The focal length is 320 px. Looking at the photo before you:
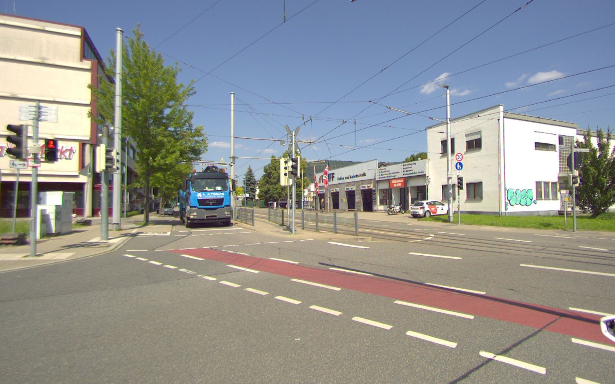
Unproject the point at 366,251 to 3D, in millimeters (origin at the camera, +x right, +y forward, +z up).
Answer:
(1611, 8916, -1547)

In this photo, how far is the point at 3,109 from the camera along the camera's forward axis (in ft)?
97.4

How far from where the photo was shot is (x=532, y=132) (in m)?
27.6

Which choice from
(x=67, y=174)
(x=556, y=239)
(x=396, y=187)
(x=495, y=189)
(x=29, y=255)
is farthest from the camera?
(x=396, y=187)

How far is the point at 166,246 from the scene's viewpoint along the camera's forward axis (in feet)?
32.3

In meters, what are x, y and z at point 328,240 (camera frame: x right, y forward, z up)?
(0.63, 10.81, -1.53)

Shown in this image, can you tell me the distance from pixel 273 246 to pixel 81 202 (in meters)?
33.6

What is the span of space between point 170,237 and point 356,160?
119 feet

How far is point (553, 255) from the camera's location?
817 centimetres

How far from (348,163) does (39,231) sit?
4021 centimetres

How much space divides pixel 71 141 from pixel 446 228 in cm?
3517

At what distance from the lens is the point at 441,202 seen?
28136 millimetres

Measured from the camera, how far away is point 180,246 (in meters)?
9.57

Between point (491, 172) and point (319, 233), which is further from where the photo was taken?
point (491, 172)

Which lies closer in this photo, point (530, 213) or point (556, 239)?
point (556, 239)

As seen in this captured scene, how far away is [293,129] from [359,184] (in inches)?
1251

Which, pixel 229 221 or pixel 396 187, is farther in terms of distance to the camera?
pixel 396 187

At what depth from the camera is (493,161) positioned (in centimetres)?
2596

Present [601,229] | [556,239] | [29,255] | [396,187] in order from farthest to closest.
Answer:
[396,187], [601,229], [556,239], [29,255]

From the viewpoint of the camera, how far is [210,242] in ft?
34.8

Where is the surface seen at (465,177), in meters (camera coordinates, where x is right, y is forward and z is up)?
(14.08, 28.44, 1.49)

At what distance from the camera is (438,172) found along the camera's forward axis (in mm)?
31479

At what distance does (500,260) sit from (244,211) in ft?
47.9
